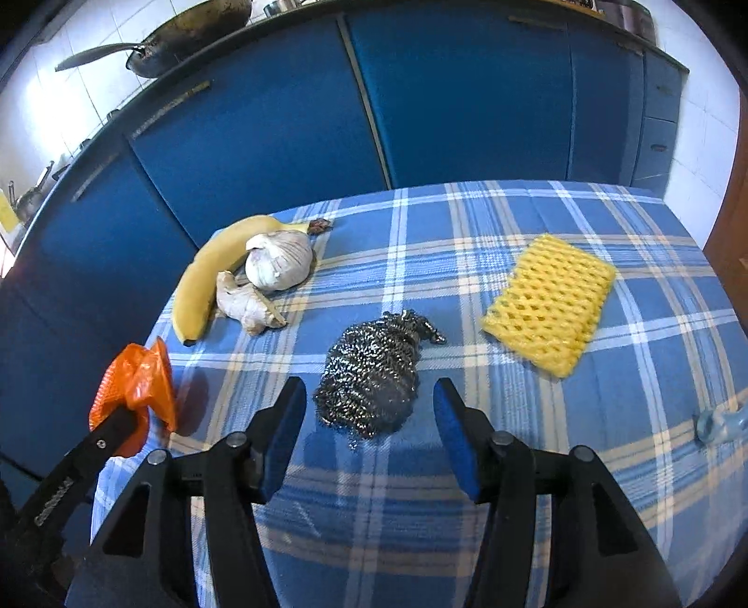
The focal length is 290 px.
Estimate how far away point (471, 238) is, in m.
0.191
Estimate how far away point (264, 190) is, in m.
0.431
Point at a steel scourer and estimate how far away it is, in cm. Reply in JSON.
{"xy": [372, 374], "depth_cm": 11.6}
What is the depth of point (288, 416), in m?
0.092
